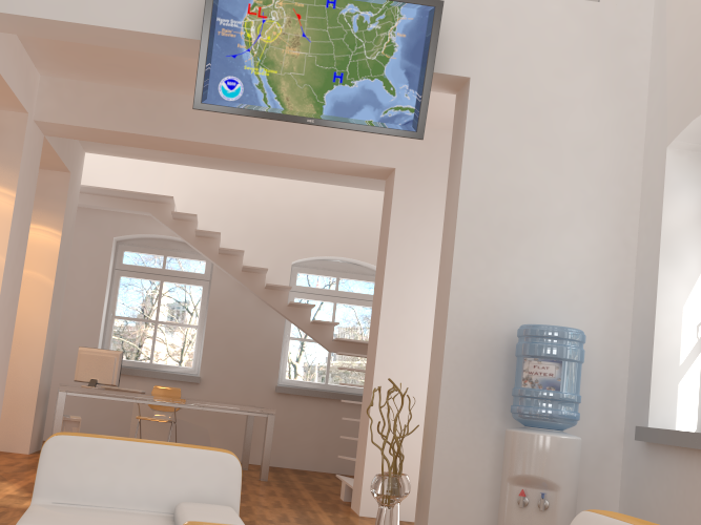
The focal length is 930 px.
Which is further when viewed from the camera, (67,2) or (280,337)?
(280,337)

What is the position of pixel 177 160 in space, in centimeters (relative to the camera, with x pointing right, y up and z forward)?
(-197, 116, 1046)

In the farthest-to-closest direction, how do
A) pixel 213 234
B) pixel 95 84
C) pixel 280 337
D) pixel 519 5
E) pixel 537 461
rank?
pixel 280 337 → pixel 213 234 → pixel 95 84 → pixel 519 5 → pixel 537 461

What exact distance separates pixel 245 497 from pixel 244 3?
446cm

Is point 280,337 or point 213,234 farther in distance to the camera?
point 280,337

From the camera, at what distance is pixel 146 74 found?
24.8 feet

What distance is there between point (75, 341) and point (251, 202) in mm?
2850

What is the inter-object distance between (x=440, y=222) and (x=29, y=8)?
4010mm

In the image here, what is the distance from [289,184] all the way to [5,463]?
5.27 metres

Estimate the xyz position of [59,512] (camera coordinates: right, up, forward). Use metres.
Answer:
(-1.20, -1.04, 3.77)

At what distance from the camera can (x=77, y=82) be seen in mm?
7909

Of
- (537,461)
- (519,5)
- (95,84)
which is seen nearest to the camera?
(537,461)

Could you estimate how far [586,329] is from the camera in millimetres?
5693

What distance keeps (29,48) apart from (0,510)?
360 centimetres

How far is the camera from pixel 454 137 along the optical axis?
6024 mm

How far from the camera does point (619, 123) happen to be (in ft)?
19.3

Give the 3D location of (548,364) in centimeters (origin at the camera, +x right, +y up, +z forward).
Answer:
(108, -56, 520)

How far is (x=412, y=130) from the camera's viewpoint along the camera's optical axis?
18.5 feet

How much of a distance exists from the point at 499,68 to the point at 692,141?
47.1 inches

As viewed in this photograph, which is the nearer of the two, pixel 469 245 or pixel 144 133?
pixel 469 245

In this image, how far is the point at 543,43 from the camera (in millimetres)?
5889

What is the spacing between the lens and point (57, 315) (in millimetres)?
10036

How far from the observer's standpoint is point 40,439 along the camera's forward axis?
994 cm
